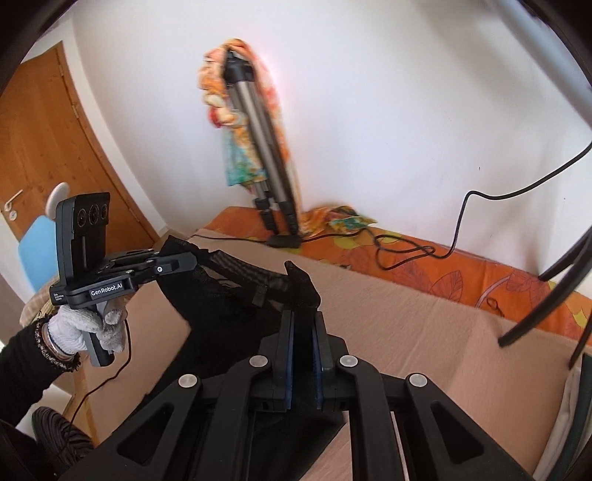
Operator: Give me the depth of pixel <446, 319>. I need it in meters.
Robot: 0.208m
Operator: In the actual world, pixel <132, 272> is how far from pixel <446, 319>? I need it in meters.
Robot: 0.317m
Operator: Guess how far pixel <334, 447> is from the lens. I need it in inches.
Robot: 6.1in
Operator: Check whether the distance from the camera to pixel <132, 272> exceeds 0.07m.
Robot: Yes
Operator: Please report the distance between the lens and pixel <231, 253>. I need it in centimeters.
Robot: 42.5cm
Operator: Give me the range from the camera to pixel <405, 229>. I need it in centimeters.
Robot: 31.0cm
